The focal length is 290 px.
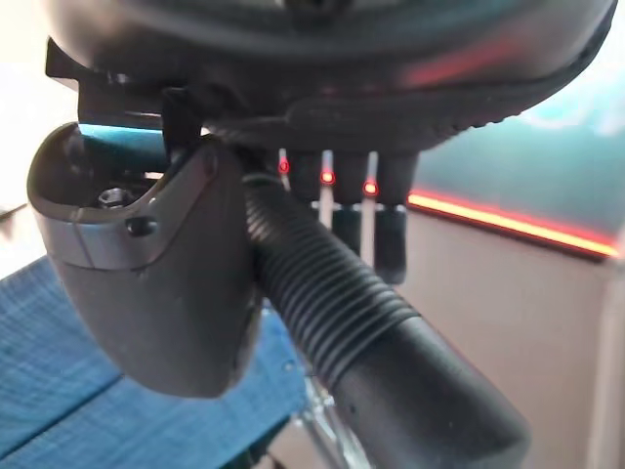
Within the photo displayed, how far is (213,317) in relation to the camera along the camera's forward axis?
6.8cm

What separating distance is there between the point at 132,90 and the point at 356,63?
42 millimetres

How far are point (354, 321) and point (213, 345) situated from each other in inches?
1.37

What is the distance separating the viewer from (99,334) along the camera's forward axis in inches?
2.75

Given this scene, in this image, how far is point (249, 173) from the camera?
0.09 meters

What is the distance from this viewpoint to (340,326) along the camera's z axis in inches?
2.44

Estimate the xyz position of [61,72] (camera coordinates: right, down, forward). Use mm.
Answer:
(-53, -36, 62)

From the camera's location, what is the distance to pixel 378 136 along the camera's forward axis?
0.234 ft

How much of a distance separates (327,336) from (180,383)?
0.04 m

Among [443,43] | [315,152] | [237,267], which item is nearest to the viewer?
[443,43]

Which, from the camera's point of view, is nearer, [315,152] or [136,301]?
[136,301]

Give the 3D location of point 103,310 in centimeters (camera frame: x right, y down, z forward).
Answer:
(-4.5, 1.4, 6.4)

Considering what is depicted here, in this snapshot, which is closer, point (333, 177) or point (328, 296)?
point (328, 296)

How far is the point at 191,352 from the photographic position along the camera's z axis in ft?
0.23

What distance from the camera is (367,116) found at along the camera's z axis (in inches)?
2.40

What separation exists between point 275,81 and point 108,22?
1.14 inches

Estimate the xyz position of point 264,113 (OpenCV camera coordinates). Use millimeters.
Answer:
(-10, -29, 65)

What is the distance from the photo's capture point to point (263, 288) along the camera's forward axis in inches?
2.98

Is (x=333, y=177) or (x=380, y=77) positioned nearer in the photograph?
(x=380, y=77)

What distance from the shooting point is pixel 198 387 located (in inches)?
3.04

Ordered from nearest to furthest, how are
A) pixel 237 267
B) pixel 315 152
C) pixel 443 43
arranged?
pixel 443 43 < pixel 237 267 < pixel 315 152

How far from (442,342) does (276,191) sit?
0.195ft

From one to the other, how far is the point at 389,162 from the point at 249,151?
0.05 meters
